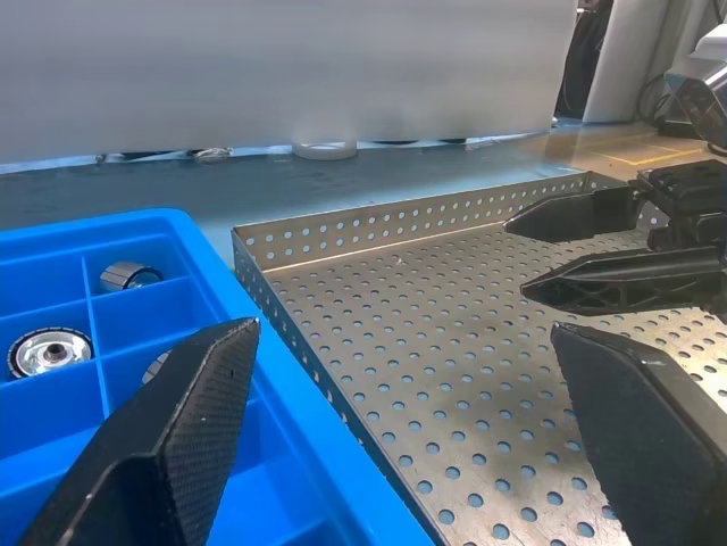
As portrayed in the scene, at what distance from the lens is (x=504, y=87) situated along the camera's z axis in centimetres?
77.7

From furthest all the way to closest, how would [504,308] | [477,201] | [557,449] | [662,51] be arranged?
[662,51]
[477,201]
[504,308]
[557,449]

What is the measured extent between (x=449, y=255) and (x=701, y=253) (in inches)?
8.28

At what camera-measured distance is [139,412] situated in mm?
68

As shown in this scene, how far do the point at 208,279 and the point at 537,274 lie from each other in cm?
25.4

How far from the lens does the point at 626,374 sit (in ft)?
0.258

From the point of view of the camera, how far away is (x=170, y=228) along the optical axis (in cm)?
28.8

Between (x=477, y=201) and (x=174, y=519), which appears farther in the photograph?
(x=477, y=201)

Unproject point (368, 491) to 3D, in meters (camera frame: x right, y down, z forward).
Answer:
(0.002, 0.060, 0.126)

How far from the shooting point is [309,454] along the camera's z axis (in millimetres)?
142

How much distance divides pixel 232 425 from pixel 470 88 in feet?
2.541

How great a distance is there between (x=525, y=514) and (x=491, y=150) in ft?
2.169

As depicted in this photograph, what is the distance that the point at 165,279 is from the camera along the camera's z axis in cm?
28.8

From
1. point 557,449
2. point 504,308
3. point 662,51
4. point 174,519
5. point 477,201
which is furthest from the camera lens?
point 662,51

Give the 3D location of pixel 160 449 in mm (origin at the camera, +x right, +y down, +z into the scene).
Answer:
(-28, 23, 61)

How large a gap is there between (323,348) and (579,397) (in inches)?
7.45

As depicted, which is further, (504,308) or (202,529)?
(504,308)

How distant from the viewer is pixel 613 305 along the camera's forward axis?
19.7 centimetres

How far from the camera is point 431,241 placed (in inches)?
15.98

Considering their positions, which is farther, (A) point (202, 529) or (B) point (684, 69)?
(B) point (684, 69)

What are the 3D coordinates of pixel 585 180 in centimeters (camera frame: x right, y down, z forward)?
(25.2, -11.3, 50.0)

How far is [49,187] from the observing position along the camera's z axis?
498 millimetres

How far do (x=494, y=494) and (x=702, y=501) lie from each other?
134 mm
